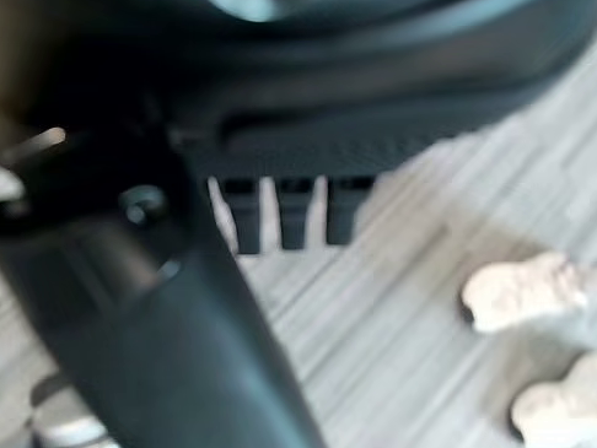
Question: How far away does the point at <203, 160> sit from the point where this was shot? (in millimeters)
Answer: Roughly 74 mm.

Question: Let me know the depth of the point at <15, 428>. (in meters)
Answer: Roughly 0.51 m from the viewpoint.

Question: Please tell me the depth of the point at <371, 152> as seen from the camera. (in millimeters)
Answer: Looks like 73 mm.

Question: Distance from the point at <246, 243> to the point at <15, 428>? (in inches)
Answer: Somewhere around 25 in.

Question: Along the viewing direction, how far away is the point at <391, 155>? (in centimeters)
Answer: Around 7 cm.

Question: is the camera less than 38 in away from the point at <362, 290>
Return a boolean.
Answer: true

